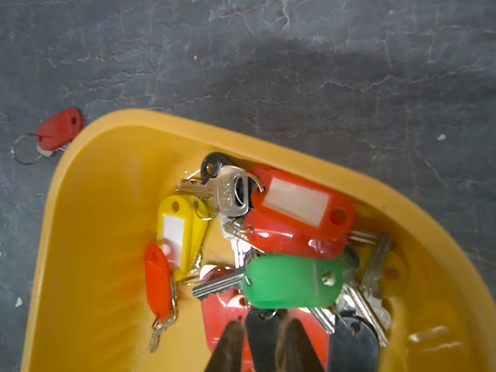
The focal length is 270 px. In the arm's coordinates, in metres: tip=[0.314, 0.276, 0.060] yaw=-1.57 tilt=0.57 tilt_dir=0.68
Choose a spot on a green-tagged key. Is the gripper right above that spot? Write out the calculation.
Green-tagged key: pixel (283, 282)
Going straight down, the gripper lands at: (289, 291)
Gap right in the image: about -0.003 m
Gap up in the image: about 0.003 m
Image right, in the arm's axes = (cos(yaw), sin(yaw)) = (cos(-1.57), sin(-1.57)) = (0.001, -1.000)
Image up, in the arm's axes = (-sin(yaw), cos(yaw)) = (1.000, 0.001)
Move = gap right * image right + gap up * image up = -0.003 * (0.001, -1.000) + 0.003 * (1.000, 0.001) = (0.003, 0.003) m
New position = tip + move = (0.314, 0.276) + (0.003, 0.003) = (0.317, 0.279) m
Distance to move = sqrt(0.003^2 + 0.003^2) = 0.004 m
Lined up (within 0.02 m)? 0.004 < 0.02, so yes
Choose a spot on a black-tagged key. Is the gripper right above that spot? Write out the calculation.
Black-tagged key: pixel (355, 348)
Going straight down, the gripper lands at: (289, 291)
Gap right in the image: about 0.028 m
Gap up in the image: about -0.025 m
Image right, in the arm's axes = (cos(yaw), sin(yaw)) = (cos(-1.57), sin(-1.57)) = (0.001, -1.000)
Image up, in the arm's axes = (-sin(yaw), cos(yaw)) = (1.000, 0.001)
Move = gap right * image right + gap up * image up = 0.028 * (0.001, -1.000) + (-0.025) * (1.000, 0.001) = (-0.025, -0.028) m
New position = tip + move = (0.314, 0.276) + (-0.025, -0.028) = (0.289, 0.248) m
Distance to move = sqrt((-0.025)^2 + (-0.028)^2) = 0.038 m
Lined up (within 0.02 m)? 0.038 >= 0.02, so no
